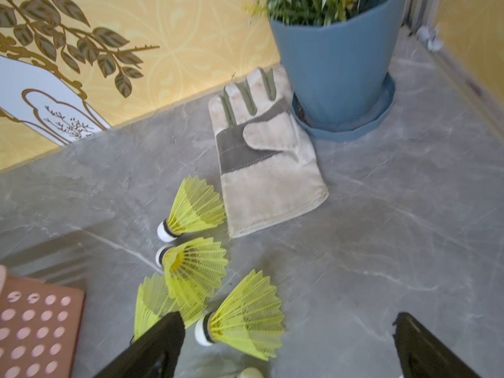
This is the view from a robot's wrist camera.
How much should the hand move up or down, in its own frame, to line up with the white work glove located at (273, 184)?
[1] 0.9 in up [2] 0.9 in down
[2]
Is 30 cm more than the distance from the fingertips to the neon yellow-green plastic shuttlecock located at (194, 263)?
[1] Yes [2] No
[1]
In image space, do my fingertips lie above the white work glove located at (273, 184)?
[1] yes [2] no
[2]
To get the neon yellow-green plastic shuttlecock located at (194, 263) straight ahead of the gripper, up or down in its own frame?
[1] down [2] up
[1]
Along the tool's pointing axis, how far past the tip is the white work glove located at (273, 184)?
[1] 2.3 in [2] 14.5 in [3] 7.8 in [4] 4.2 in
[3]
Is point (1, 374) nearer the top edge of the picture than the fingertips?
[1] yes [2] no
[2]
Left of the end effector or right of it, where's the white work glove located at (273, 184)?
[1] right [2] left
[2]
